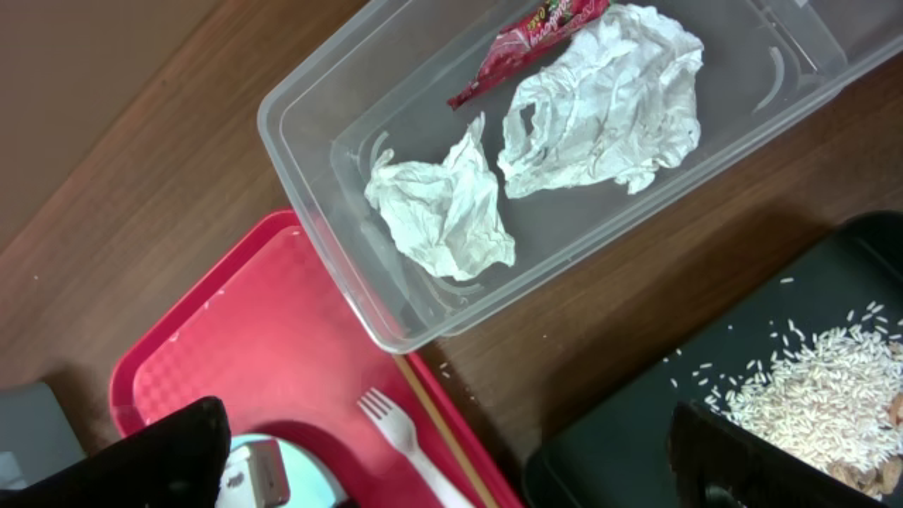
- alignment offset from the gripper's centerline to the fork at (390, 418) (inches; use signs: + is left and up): (+1.8, -7.8)
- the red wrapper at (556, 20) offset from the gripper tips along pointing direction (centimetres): 27.4
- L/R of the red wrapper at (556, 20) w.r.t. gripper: right
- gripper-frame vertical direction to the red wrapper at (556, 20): up
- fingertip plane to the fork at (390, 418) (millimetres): 203
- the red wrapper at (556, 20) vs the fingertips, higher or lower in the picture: higher
